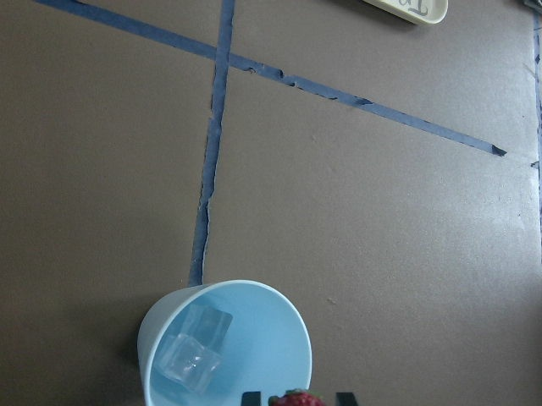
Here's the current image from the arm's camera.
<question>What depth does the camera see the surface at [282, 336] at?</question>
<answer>7.9 inches</answer>
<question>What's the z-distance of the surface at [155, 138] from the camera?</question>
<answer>9.8 inches</answer>
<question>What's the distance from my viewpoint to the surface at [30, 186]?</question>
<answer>8.4 inches</answer>
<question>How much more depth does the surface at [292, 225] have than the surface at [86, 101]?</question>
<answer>2.2 inches</answer>
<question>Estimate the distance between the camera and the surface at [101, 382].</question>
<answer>8.6 inches</answer>
